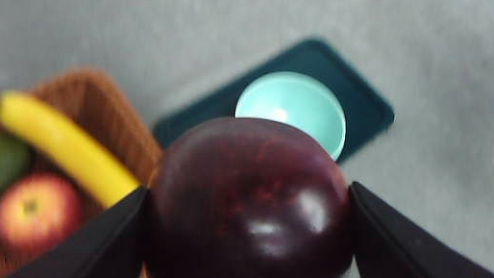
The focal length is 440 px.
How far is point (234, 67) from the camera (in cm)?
56.2
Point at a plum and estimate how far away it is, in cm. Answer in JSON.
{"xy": [248, 221], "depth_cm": 10.0}
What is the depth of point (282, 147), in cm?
11.2
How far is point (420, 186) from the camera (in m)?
0.505
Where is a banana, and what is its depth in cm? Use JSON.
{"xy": [65, 143], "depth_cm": 42.0}
